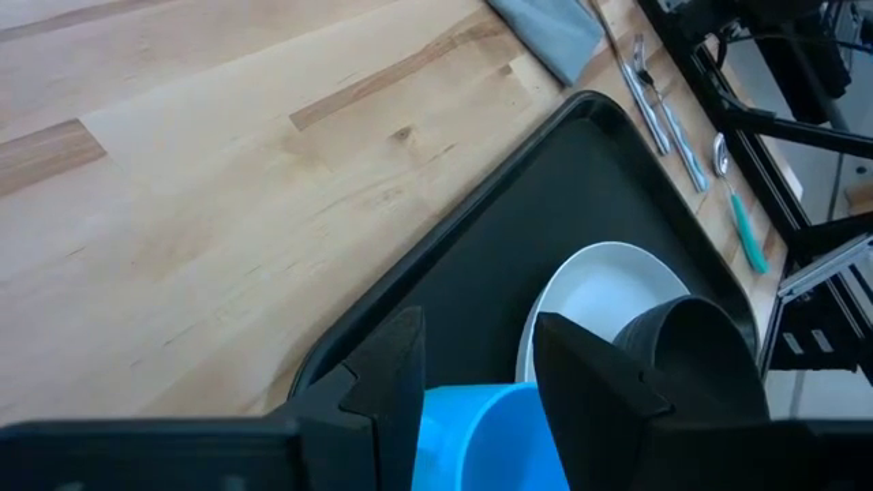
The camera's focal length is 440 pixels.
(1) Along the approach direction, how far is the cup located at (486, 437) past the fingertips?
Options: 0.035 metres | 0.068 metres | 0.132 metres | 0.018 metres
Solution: 0.132 metres
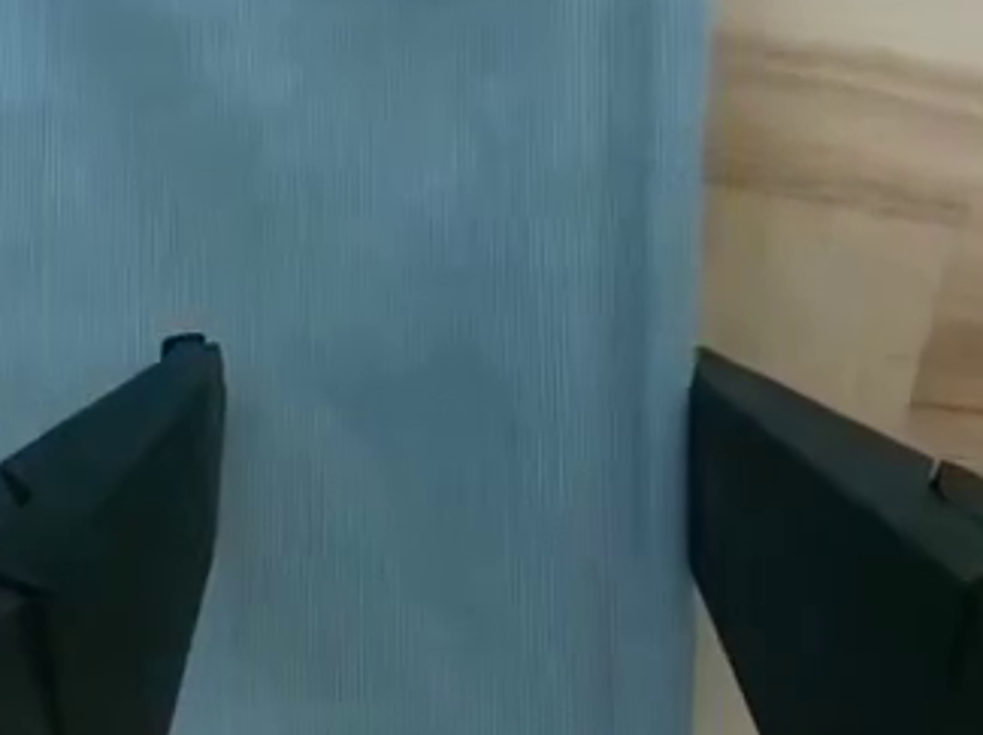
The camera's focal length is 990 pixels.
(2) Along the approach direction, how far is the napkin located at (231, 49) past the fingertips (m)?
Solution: 0.019 metres
